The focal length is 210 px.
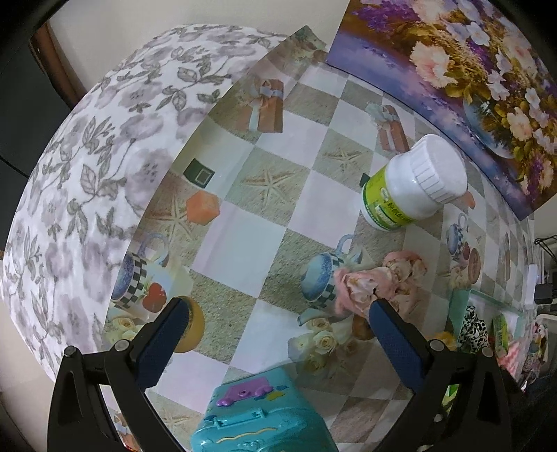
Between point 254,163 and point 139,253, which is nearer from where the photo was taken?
point 139,253

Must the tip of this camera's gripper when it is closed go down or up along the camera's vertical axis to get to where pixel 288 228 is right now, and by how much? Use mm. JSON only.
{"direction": "up", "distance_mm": 44}

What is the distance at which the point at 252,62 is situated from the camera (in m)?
0.236

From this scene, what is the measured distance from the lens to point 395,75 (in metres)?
0.219

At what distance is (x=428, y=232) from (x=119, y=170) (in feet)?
1.188

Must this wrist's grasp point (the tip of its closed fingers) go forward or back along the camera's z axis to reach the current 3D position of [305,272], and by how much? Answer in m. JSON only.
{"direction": "forward", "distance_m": 0.053}

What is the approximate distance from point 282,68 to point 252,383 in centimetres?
35.8

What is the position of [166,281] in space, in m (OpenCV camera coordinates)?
(-0.093, 0.036, 0.160)

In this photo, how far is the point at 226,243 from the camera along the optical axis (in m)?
0.178

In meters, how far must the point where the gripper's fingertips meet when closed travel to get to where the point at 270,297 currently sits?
0.048

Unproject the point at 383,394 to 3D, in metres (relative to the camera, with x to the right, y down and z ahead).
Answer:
(0.116, 0.170, 0.165)

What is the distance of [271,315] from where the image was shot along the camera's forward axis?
0.567 feet

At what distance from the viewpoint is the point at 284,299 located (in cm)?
17.7

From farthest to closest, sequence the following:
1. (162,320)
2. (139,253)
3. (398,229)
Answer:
(398,229) > (139,253) > (162,320)

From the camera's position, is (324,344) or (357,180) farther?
(357,180)

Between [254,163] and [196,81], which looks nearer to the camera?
[254,163]

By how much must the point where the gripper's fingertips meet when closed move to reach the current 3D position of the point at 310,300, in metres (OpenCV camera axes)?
(0.029, 0.019, 0.049)

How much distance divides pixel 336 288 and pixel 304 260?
3.9 cm

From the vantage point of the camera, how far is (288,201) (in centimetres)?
19.4

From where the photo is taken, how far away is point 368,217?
19.1cm

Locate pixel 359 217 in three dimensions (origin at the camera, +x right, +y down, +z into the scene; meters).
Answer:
(0.081, -0.021, 0.201)

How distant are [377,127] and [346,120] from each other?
0.152ft

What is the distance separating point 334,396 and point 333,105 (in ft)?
1.093

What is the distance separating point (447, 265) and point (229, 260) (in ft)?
0.839

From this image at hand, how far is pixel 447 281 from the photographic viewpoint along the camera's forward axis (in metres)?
0.200

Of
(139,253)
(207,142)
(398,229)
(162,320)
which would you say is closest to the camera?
(162,320)

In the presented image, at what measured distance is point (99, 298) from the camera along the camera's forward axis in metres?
0.152
